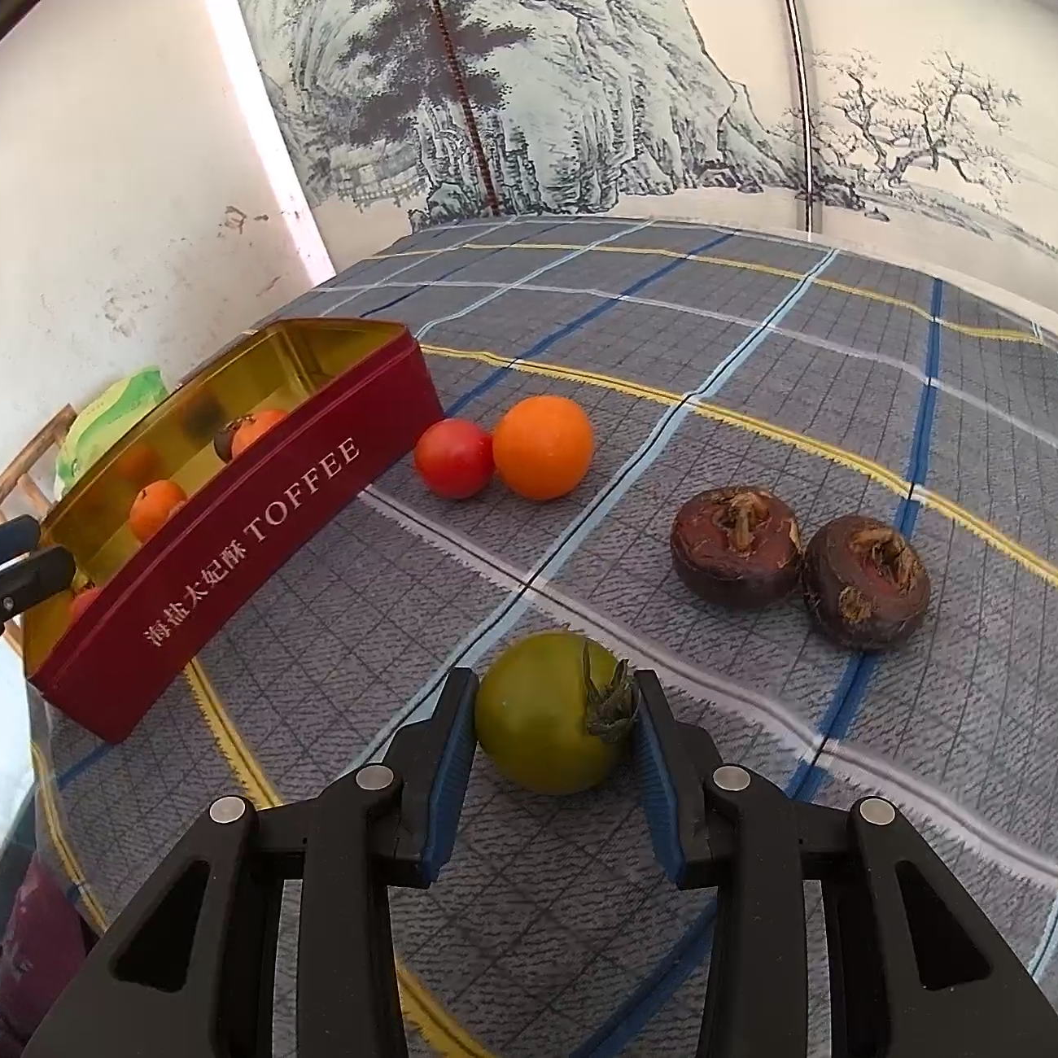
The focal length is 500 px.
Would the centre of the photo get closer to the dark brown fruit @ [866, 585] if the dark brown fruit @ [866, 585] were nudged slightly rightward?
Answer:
no
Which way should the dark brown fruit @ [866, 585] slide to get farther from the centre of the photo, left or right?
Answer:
right
